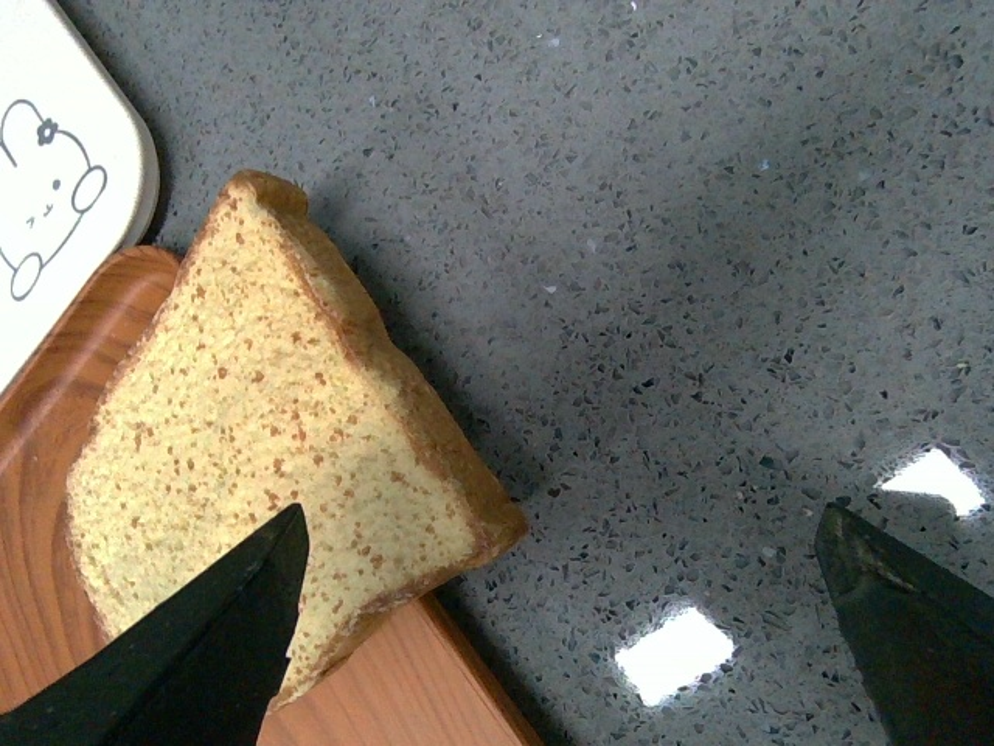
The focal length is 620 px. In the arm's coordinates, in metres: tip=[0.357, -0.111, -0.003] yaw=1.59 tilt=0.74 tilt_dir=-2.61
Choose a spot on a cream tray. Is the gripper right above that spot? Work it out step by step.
Cream tray: at (62, 173)
Going straight down, the gripper lands at: (625, 494)
Error right in the picture ≈ -0.215 m
Error up in the picture ≈ 0.114 m
Picture right, in the arm's axes = (cos(yaw), sin(yaw)) = (cos(1.59), sin(1.59)) = (-0.019, 1.000)
Picture up, in the arm's axes = (-sin(yaw), cos(yaw)) = (-1.000, -0.019)
Move = error right × picture right + error up × picture up = -0.215 × (-0.019, 1.000) + 0.114 × (-1.000, -0.019) = (-0.110, -0.217) m
Goal = tip + move = (0.357, -0.111) + (-0.110, -0.217) = (0.247, -0.328) m
Distance to move = √((-0.110)² + (-0.217)²) = 0.243 m
Lined up (within 0.02 m)? 0.243 ≥ 0.02, so no
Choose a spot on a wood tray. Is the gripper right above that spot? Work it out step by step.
Wood tray: at (38, 485)
Going straight down, the gripper lands at: (625, 494)
Error right in the picture ≈ -0.221 m
Error up in the picture ≈ -0.007 m
Picture right, in the arm's axes = (cos(yaw), sin(yaw)) = (cos(1.59), sin(1.59)) = (-0.019, 1.000)
Picture up, in the arm's axes = (-sin(yaw), cos(yaw)) = (-1.000, -0.019)
Move = error right × picture right + error up × picture up = -0.221 × (-0.019, 1.000) + (-0.007) × (-1.000, -0.019) = (0.011, -0.221) m
Goal = tip + move = (0.357, -0.111) + (0.011, -0.221) = (0.368, -0.332) m
Distance to move = √(0.011² + (-0.221)²) = 0.221 m
Lined up (within 0.02 m)? 0.221 ≥ 0.02, so no
